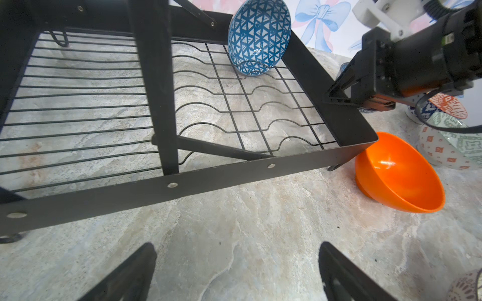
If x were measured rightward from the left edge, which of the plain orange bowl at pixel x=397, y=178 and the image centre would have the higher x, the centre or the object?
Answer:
The object.
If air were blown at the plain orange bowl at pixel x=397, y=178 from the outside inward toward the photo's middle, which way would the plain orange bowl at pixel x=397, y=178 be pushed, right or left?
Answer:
Left.
